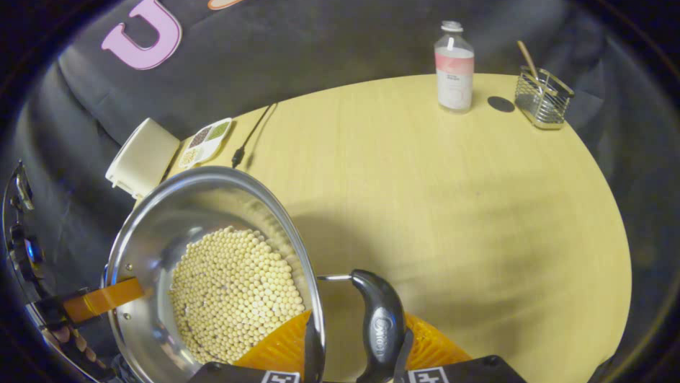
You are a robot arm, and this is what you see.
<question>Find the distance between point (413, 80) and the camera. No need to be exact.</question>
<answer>Around 44 centimeters.</answer>
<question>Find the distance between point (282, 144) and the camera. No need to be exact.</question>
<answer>Around 42 centimeters.</answer>
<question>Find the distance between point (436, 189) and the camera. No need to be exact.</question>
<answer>Around 28 centimeters.</answer>
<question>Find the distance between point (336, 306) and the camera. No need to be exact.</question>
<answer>Around 22 centimeters.</answer>
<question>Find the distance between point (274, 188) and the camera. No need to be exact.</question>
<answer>Around 36 centimeters.</answer>
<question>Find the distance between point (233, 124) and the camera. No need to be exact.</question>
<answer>Around 53 centimeters.</answer>
